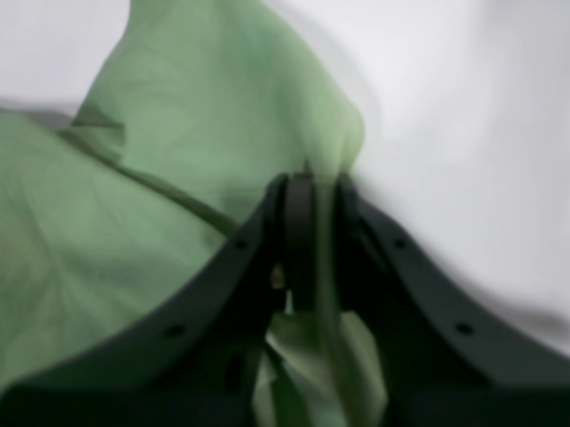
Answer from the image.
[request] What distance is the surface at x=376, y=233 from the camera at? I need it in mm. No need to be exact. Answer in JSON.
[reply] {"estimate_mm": 86}
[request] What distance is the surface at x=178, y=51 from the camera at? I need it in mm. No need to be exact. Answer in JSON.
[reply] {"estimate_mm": 148}
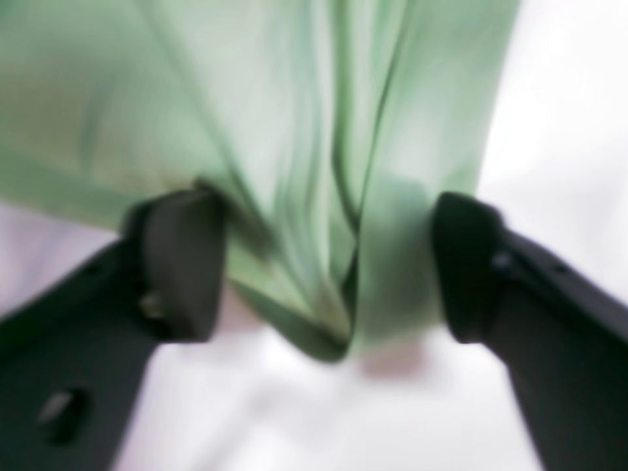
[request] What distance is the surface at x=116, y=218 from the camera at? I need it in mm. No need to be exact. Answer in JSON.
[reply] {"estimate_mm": 116}
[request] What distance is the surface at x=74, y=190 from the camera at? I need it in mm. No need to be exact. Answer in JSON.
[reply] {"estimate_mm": 115}
